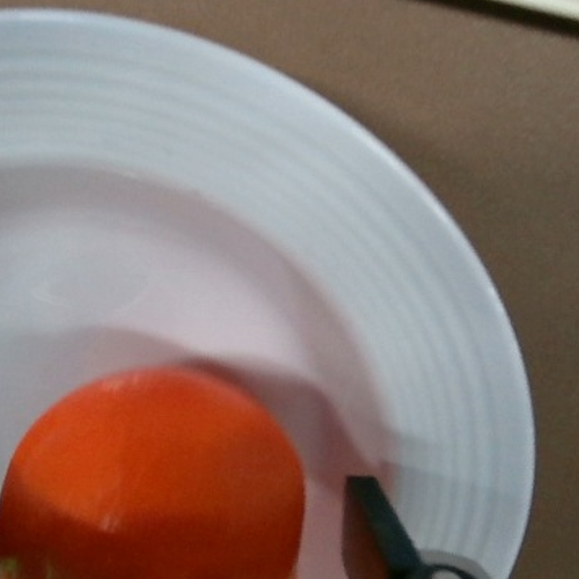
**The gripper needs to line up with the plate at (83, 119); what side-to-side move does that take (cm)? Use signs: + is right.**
-1.4

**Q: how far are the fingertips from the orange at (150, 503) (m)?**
0.038

